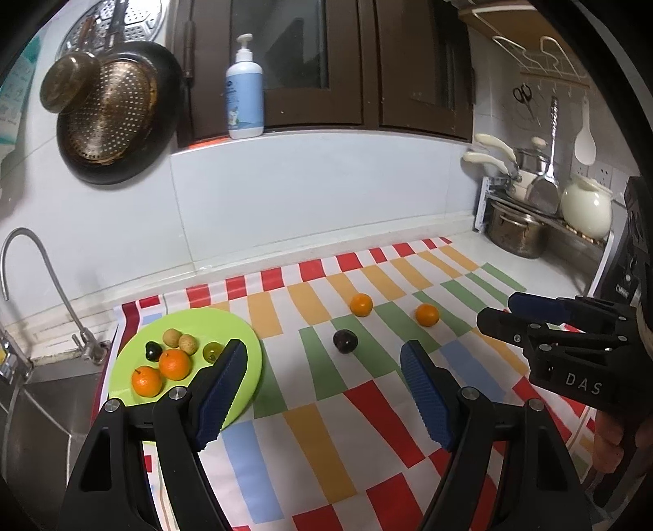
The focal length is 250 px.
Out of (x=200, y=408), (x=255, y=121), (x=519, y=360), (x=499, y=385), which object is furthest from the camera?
(x=255, y=121)

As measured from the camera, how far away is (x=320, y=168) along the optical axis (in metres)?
0.399

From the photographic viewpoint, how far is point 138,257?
338mm

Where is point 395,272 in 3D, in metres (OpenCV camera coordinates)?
(0.134, -0.009, 0.452)

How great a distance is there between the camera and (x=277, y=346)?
12.24 inches

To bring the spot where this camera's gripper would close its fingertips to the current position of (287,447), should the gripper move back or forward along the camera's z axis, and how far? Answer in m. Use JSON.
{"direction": "forward", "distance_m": 0.066}

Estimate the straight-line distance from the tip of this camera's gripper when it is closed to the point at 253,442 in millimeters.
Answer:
158

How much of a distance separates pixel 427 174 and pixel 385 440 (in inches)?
20.36

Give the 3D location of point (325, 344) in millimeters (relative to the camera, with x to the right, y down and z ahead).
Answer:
(3, 86, 313)

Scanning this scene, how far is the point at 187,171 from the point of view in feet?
1.025

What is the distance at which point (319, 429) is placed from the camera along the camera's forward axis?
0.699ft

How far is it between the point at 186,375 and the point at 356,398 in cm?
20.4

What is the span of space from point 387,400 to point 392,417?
21mm

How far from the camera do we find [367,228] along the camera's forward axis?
1.630ft

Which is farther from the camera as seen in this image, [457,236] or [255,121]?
[457,236]

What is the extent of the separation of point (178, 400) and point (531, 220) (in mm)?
691

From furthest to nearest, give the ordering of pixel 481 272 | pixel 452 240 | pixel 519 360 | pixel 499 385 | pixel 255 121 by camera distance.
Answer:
pixel 452 240 → pixel 481 272 → pixel 255 121 → pixel 519 360 → pixel 499 385

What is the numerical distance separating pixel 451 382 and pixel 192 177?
1.293 ft

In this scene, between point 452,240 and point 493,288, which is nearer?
point 493,288

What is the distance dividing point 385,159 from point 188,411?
0.490m

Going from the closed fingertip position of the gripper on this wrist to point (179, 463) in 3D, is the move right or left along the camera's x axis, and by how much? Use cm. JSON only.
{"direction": "left", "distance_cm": 3.7}

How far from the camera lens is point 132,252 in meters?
0.328

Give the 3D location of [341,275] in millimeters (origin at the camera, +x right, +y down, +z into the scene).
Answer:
(32, -4, 449)

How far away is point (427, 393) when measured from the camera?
0.080m

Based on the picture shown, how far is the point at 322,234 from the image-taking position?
46.6 cm

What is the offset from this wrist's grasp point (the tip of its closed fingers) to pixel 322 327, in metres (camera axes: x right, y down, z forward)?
(-0.001, 0.034, 0.209)

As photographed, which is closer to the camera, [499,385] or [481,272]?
[499,385]
